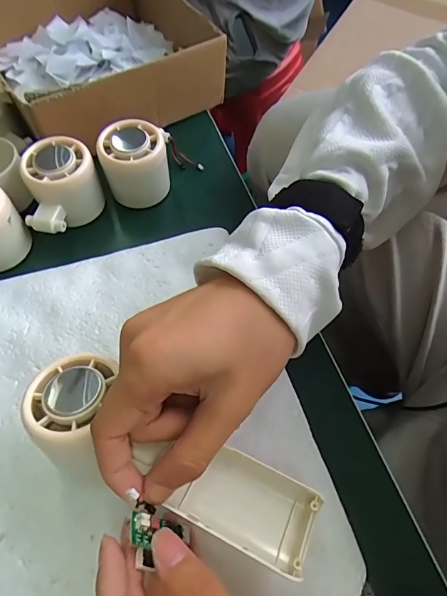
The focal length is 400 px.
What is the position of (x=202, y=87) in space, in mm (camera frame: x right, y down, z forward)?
(-21, -214, 400)

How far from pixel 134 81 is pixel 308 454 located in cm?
33.9

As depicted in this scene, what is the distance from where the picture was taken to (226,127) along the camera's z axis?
0.978 m

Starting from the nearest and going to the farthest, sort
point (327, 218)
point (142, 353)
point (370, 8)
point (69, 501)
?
point (142, 353) → point (327, 218) → point (69, 501) → point (370, 8)

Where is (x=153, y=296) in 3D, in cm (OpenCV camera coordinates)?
(-5.5, -0.1, 31.1)

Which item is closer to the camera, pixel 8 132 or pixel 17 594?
pixel 17 594

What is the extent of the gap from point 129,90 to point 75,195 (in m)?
0.115

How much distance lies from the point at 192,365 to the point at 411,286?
26.5cm

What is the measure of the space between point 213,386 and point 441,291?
0.265m

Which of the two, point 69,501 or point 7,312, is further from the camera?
point 7,312

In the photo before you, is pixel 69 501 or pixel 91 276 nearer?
pixel 69 501

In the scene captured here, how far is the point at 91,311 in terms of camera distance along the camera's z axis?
0.997 ft

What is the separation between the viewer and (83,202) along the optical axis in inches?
13.04

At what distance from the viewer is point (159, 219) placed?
0.372 metres

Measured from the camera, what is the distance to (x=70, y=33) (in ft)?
1.376

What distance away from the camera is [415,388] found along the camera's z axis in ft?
1.352

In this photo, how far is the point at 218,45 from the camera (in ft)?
1.211

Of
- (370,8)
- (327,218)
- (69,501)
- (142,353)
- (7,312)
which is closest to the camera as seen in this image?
(142,353)

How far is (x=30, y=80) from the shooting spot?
1.306 ft

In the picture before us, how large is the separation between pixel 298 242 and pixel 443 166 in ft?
0.397

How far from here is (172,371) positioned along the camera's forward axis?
174 millimetres

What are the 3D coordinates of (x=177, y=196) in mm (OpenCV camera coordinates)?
(-44, -98, 382)

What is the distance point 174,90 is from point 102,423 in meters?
0.325
